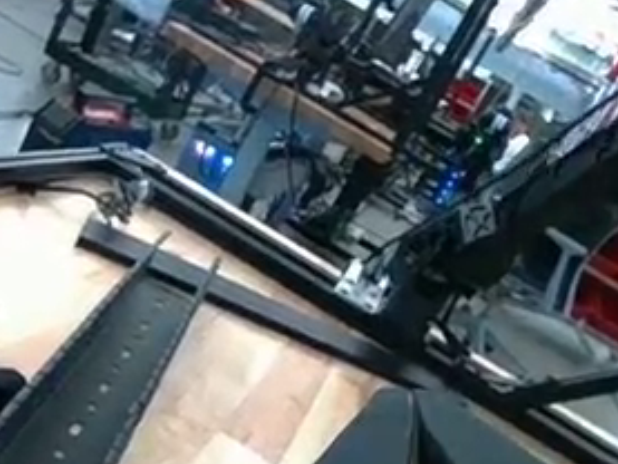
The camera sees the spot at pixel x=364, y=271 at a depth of seventy-nine centimetres.
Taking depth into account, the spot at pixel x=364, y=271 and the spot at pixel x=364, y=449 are seventy-two centimetres apart.
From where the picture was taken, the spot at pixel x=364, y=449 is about eight centimetres away.
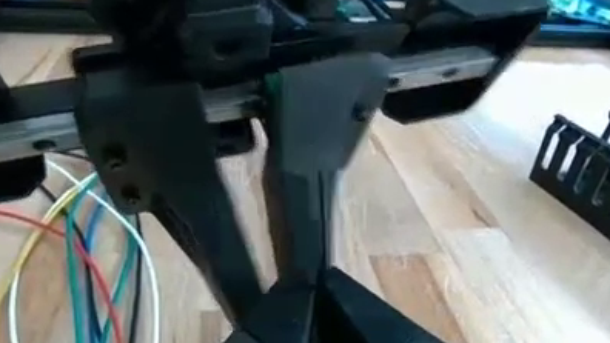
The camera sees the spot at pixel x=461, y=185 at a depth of thirty-three centimetres.
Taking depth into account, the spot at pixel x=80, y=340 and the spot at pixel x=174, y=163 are thirteen centimetres apart.
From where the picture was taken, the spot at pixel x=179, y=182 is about eleven centimetres away.
